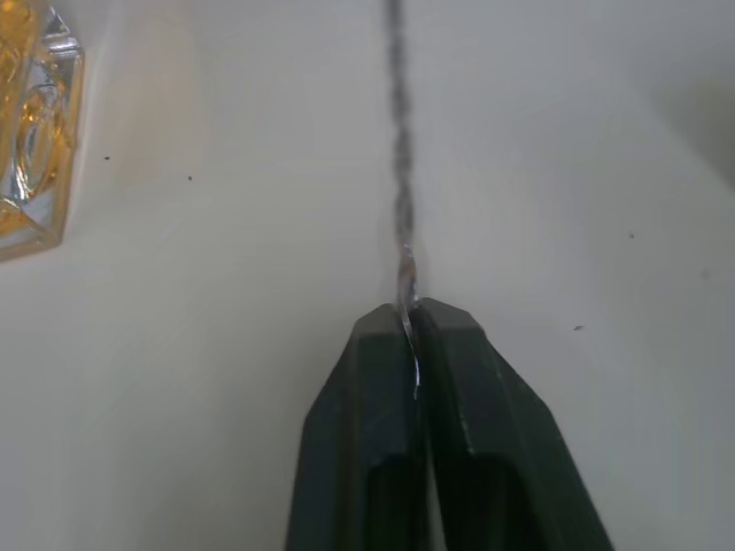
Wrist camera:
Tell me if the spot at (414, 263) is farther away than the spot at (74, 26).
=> Nope
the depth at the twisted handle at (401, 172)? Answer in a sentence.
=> The depth is 11.2 cm.
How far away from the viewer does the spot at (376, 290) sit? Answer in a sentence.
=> The camera is 10.0 cm from the spot at (376, 290).
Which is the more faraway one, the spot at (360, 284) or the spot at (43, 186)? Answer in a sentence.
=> The spot at (43, 186) is more distant.
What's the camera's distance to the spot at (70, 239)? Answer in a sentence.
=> That's 12.2 cm.
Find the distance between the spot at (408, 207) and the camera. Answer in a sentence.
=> I'd say 10.8 cm.
